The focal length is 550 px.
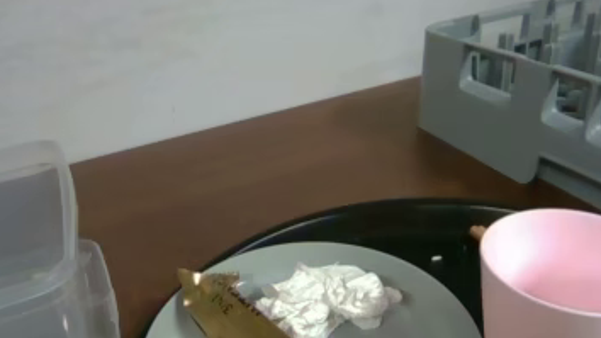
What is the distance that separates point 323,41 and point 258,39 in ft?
0.271

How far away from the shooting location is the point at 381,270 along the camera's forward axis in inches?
14.36

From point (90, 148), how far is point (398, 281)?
1.288ft

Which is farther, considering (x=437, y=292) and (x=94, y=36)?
(x=94, y=36)

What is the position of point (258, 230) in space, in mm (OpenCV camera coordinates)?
(-35, 51, 456)

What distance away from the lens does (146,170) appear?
0.567 metres

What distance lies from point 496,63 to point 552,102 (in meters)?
0.065

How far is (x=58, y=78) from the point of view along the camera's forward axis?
1.825 ft

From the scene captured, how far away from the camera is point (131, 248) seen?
1.451 feet

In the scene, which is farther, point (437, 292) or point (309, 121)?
point (309, 121)

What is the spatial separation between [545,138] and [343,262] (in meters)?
0.203

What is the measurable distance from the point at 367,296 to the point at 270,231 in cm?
9.3

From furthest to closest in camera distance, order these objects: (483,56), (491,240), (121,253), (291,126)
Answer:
(291,126)
(483,56)
(121,253)
(491,240)

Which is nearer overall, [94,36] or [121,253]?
[121,253]

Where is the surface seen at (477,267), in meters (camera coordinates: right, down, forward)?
(0.119, 0.067, 0.387)

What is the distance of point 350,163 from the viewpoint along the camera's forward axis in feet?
1.792

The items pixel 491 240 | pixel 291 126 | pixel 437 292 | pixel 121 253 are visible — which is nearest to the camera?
pixel 491 240

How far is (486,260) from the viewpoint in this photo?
26.1 cm

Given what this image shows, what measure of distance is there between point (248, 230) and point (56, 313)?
224 millimetres

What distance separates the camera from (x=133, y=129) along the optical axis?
0.611m

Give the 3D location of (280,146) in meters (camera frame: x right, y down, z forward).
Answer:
(-0.022, -0.023, 0.593)

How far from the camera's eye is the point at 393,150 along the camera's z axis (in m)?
0.565

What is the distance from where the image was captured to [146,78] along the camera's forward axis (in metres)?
0.597
